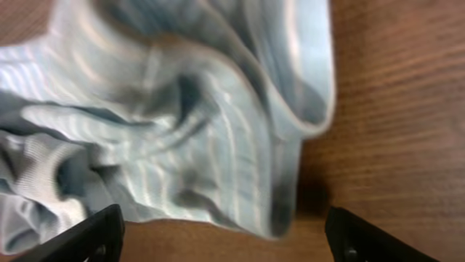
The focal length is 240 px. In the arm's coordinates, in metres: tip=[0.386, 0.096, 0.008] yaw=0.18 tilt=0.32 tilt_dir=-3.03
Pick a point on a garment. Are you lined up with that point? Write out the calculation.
Garment: pixel (182, 86)
Spot straight below the gripper: (239, 195)
Offset right in the picture ~ -0.025 m
Offset up in the picture ~ 0.048 m
Picture right, in the arm's axes = (cos(yaw), sin(yaw)) = (cos(0.18), sin(0.18)) = (0.984, 0.179)
Picture up, in the arm's axes = (-sin(yaw), cos(yaw)) = (-0.179, 0.984)
Move = offset right * picture right + offset up * picture up = -0.025 * (0.984, 0.179) + 0.048 * (-0.179, 0.984) = (-0.033, 0.043) m
New position = tip + move = (0.386, 0.096) + (-0.033, 0.043) = (0.353, 0.139) m
Distance to move = sqrt((-0.033)**2 + 0.043**2) = 0.054 m
Lined up (within 0.02 m)? 0.054 >= 0.02, so no
